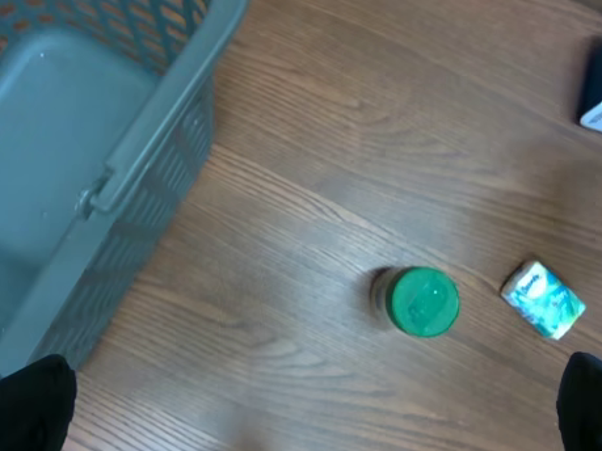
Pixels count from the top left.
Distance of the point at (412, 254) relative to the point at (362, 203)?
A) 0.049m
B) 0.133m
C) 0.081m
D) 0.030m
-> C
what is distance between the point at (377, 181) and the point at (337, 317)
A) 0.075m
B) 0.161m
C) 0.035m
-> B
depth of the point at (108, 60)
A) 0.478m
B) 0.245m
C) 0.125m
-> A
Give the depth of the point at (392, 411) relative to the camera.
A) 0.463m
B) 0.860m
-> A
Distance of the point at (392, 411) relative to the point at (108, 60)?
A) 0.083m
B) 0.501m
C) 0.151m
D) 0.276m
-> B
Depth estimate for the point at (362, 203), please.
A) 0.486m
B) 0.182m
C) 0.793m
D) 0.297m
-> A
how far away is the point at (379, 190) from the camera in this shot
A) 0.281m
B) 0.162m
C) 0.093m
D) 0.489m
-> D
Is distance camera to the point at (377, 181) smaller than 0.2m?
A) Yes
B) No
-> B
